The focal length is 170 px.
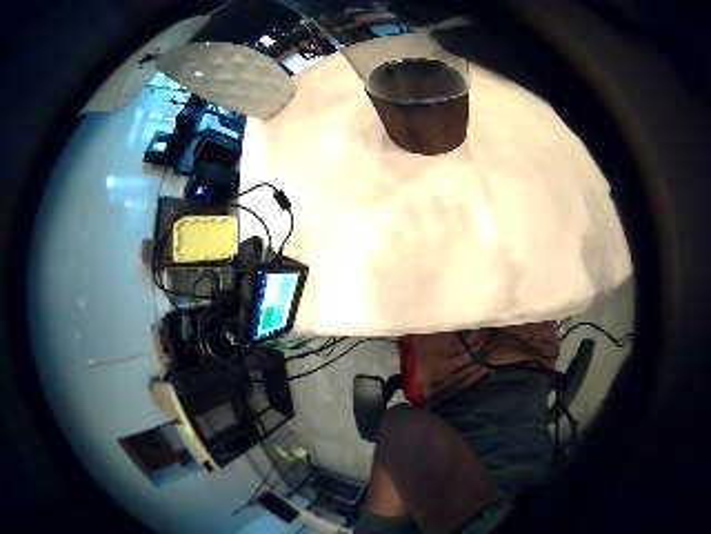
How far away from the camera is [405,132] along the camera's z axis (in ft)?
0.710
